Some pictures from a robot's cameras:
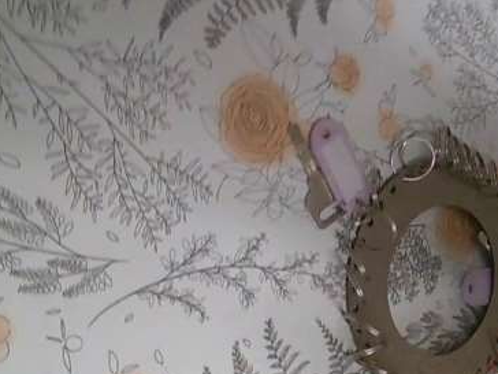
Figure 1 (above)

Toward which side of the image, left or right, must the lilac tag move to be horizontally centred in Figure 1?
left
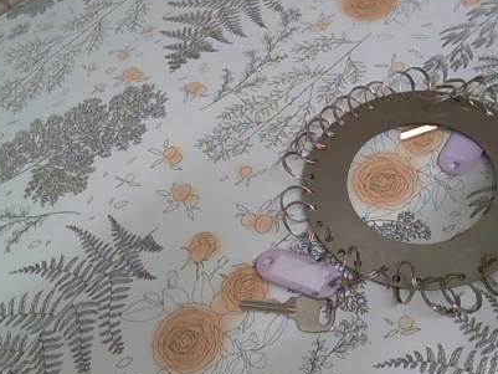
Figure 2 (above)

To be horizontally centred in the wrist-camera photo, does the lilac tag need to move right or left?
left
